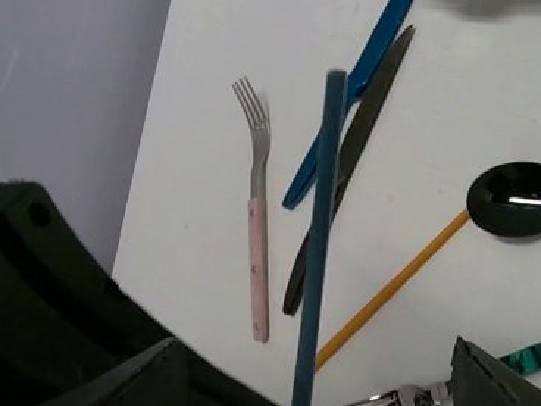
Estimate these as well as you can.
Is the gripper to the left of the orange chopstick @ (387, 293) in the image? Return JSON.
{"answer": true}
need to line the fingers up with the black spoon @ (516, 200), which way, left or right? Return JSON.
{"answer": "right"}
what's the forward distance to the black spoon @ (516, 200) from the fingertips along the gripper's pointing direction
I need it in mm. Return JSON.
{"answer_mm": 135}
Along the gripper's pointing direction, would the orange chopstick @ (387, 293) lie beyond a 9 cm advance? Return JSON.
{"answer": true}
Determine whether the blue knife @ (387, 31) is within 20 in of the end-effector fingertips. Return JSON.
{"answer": true}
